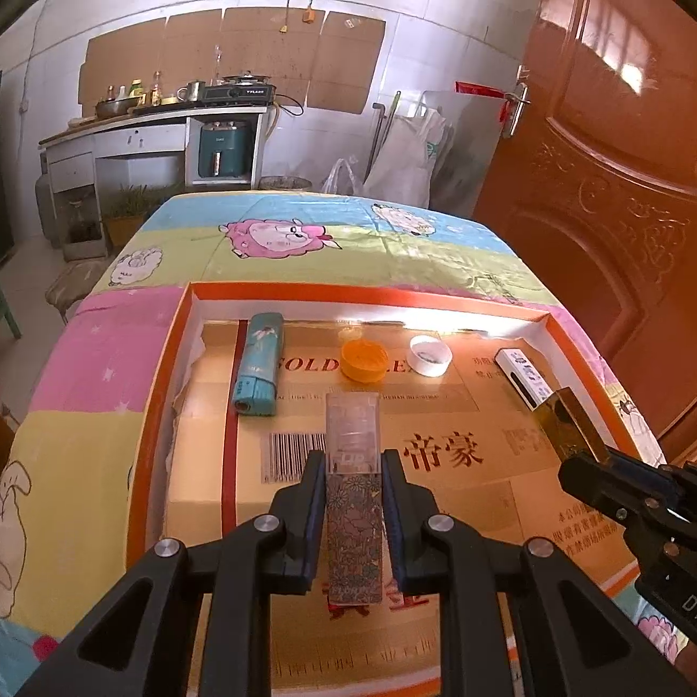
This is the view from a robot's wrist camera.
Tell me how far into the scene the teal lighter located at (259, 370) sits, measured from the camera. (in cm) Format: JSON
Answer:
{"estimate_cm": 17.1}
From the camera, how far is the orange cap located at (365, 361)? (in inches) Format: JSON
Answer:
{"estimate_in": 7.9}
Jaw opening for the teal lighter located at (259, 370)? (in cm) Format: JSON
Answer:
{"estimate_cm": 2.3}
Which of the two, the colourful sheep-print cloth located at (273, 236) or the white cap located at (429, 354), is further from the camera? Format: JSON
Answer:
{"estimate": "colourful sheep-print cloth"}
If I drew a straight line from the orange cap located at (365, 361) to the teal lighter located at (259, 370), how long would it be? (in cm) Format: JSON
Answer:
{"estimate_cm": 6.4}
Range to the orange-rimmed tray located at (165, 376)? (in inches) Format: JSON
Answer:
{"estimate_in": 5.9}
